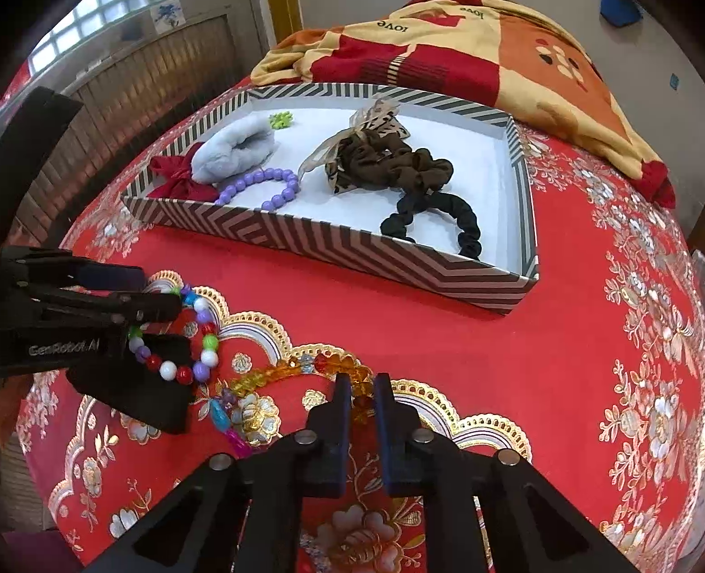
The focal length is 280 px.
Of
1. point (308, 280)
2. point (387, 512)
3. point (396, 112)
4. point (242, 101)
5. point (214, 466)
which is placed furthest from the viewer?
point (242, 101)

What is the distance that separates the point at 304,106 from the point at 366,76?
4.16 inches

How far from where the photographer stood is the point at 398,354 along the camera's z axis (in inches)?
5.24

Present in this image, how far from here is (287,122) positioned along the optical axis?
26.3 centimetres

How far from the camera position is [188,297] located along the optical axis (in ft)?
0.502

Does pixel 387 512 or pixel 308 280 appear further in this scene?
pixel 308 280

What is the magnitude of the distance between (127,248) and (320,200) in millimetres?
190

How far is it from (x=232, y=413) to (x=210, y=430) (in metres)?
0.017

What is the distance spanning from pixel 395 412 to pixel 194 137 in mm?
332

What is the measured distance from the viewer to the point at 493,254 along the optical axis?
160mm

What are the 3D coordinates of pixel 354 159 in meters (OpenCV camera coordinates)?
(0.001, -0.090, 0.182)

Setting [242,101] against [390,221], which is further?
[242,101]

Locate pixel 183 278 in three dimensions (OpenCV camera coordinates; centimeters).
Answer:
(-11.8, -0.8, 16.8)

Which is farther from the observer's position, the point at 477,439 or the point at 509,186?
the point at 509,186

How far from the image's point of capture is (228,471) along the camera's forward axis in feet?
0.187

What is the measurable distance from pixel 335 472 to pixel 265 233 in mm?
133

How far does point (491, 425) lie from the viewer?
0.360 feet

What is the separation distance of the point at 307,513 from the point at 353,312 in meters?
0.106

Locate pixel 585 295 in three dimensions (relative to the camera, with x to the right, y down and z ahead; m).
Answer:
(0.162, 0.002, 0.143)

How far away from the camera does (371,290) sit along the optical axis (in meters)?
0.153

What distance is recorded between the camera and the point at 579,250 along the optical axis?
0.538 ft

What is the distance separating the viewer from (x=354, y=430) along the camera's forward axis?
11.5 cm

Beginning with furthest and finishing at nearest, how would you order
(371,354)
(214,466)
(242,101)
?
1. (242,101)
2. (371,354)
3. (214,466)
